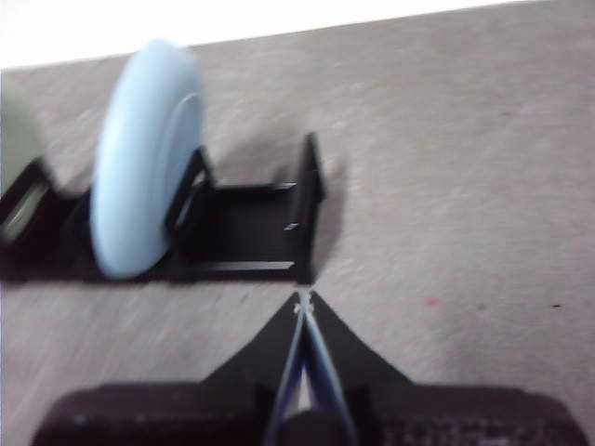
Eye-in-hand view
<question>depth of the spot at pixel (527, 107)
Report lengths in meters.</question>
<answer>0.474 meters.</answer>
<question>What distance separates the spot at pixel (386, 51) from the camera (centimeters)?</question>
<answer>62.1 centimeters.</answer>
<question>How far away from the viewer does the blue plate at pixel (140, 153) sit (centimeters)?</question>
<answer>27.8 centimeters.</answer>
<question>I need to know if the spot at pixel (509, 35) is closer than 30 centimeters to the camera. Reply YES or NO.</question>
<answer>NO.</answer>
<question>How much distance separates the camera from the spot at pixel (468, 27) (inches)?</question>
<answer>24.5 inches.</answer>
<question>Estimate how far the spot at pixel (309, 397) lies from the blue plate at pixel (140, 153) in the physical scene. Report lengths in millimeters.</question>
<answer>205 millimeters.</answer>
